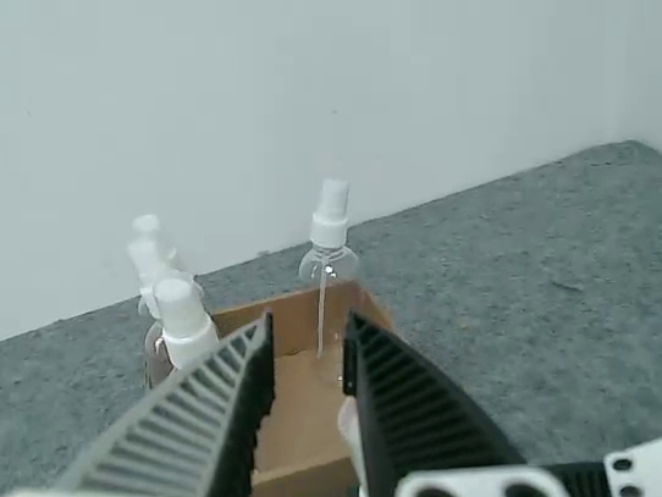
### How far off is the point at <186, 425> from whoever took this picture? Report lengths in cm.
9.0

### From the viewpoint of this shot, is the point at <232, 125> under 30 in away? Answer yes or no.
Yes

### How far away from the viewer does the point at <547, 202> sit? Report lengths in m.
0.481

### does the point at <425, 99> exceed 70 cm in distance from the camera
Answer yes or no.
No

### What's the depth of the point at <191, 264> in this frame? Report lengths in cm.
50.9

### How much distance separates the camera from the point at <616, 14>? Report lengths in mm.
599

